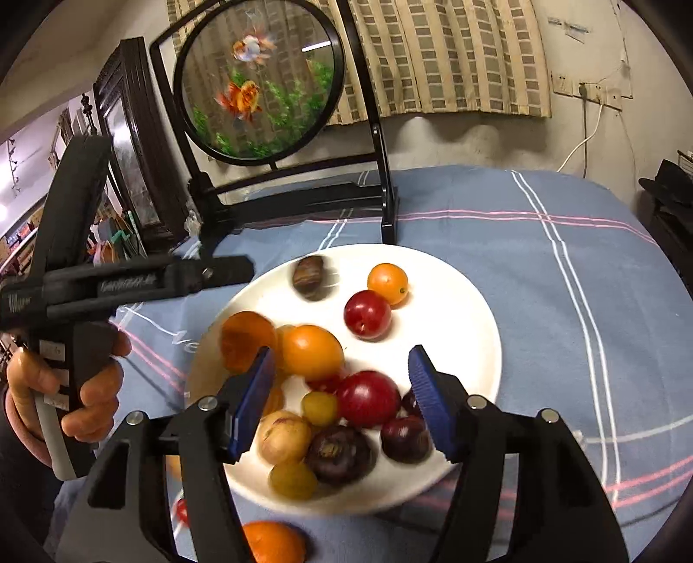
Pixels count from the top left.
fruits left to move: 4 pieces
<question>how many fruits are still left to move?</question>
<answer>There are 4 pieces left to move.</answer>
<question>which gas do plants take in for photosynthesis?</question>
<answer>Carbon dioxide</answer>
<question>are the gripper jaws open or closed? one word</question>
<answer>Open</answer>
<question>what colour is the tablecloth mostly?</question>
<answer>It's mostly blue.</answer>
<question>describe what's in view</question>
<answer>A hand-held gripper is over a plate of assorted round fruit on a cloth-covered table, with a round goldfish picture in a black frame behind it.</answer>
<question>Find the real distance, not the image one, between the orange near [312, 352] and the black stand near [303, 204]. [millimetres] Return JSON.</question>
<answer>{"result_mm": 302}</answer>
